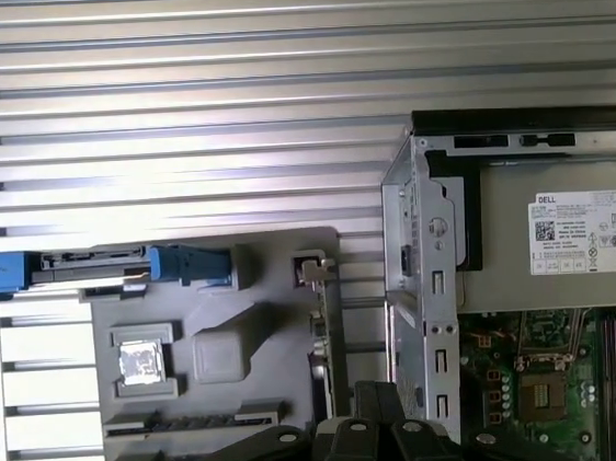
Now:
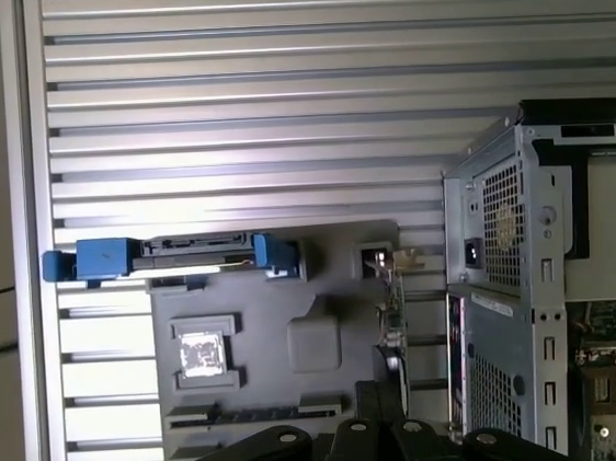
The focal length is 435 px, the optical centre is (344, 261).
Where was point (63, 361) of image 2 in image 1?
[4, 370]
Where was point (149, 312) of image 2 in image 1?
[89, 320]
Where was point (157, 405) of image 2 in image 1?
[98, 413]
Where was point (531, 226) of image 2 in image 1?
[421, 237]
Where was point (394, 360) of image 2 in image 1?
[320, 369]
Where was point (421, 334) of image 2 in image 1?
[362, 341]
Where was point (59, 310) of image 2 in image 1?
[0, 319]
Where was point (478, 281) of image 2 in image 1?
[410, 289]
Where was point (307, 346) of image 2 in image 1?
[211, 358]
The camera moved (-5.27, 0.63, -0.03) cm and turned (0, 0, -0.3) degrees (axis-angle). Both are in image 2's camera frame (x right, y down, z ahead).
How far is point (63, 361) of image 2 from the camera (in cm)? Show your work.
Same point in image 1: (4, 370)
Lens distortion: small
Without the rotation = (4, 370) rotated by (0, 0, 0.3) degrees = (3, 368)
Disparity in x = 3 - 63 = -60 px
Pixels from centre = 3 - 344 = -341 px
Depth = (focal length * move right - pixels from centre * move ahead) / disparity = (435 * (-5.27) - (-341) * (-0.03)) / (-60) = (-2292.45 - 10.23) / (-60) = -2302.68 / (-60) = 38.4 cm
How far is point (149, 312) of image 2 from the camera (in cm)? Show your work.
Same point in image 1: (89, 320)
Lens distortion: small
Without the rotation = (89, 320) rotated by (0, 0, 0.3) degrees = (89, 319)
Disparity in x = 89 - 149 = -60 px
Pixels from centre = 89 - 344 = -255 px
Depth = (focal length * move right - pixels from centre * move ahead) / disparity = (435 * (-5.27) - (-255) * (-0.03)) / (-60) = (-2292.45 - 7.65) / (-60) = -2300.1 / (-60) = 38.3 cm
